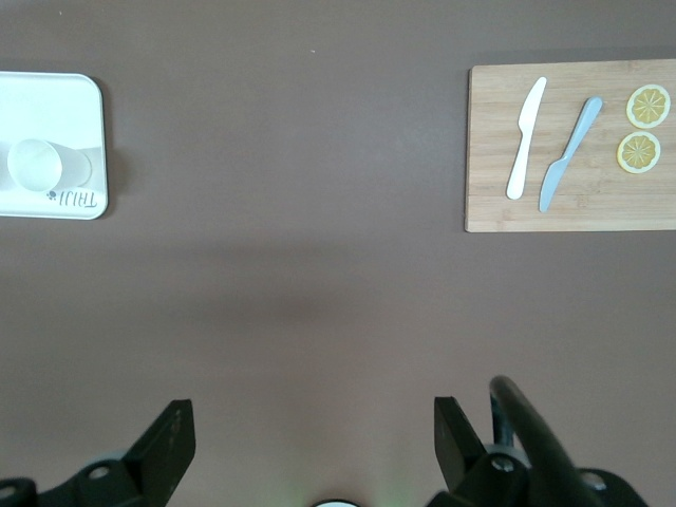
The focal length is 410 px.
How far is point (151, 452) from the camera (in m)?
0.116
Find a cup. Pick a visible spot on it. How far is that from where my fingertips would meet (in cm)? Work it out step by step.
Where the fingertips would meet: pixel (313, 403), depth ≈ 16.4 cm
Cup: pixel (40, 166), depth ≈ 60.6 cm
Ahead = object depth - fingertip depth = 60.6 - 16.4 = 44.2 cm
Right of the fingertips ≈ -43.8 cm
Down from the fingertips ≈ -19.3 cm
Total distance = √(ahead² + right² + down²) = √(44.2² + (-43.8)² + (-19.3)²) = 65.2 cm
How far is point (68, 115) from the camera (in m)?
0.630
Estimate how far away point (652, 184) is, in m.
0.592
